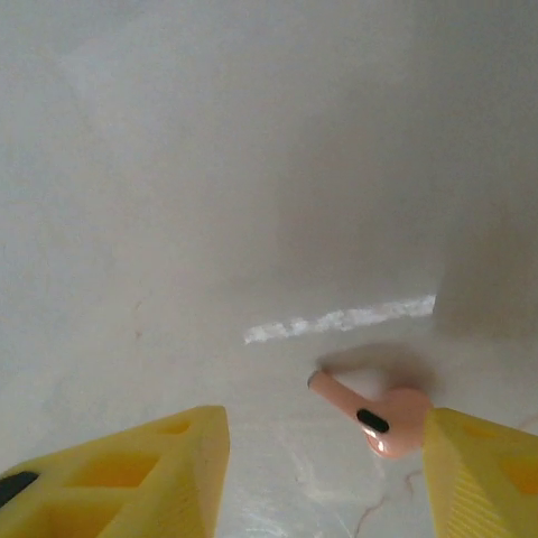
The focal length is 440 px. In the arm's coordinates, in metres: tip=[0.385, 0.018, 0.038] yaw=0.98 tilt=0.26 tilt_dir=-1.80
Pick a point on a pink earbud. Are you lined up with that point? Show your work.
Pink earbud: pixel (378, 417)
Going straight down, the gripper lands at: (347, 353)
Error right in the picture ≈ 0.009 m
Error up in the picture ≈ -0.007 m
Picture right, in the arm's axes = (cos(yaw), sin(yaw)) = (cos(0.98), sin(0.98)) = (0.557, 0.830)
Picture up, in the arm's axes = (-sin(yaw), cos(yaw)) = (-0.830, 0.557)
Move = error right * picture right + error up * picture up = 0.009 * (0.557, 0.830) + (-0.007) * (-0.830, 0.557) = (0.011, 0.004) m
Goal = tip + move = (0.385, 0.018) + (0.011, 0.004) = (0.396, 0.022) m
Distance to move = sqrt(0.011^2 + 0.004^2) = 0.012 m
Lined up (within 0.02 m)? 0.012 < 0.02, so yes
